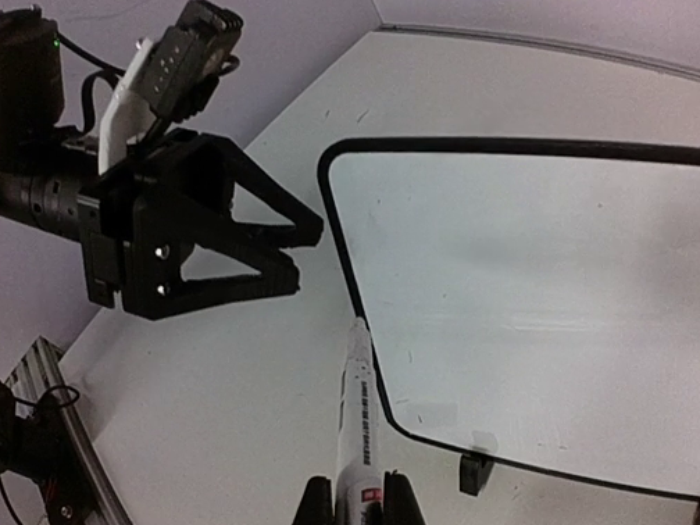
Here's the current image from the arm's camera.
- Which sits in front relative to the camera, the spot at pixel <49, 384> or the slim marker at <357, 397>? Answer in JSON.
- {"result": "slim marker at <357, 397>"}
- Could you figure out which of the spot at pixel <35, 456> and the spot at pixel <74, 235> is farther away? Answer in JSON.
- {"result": "spot at pixel <35, 456>"}
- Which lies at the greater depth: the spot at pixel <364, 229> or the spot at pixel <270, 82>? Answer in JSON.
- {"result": "spot at pixel <270, 82>"}
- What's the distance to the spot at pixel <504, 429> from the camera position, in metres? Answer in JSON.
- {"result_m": 0.259}
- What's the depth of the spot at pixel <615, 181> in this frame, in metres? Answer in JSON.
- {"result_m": 0.147}
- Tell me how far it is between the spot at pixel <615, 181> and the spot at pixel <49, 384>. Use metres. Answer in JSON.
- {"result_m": 0.656}
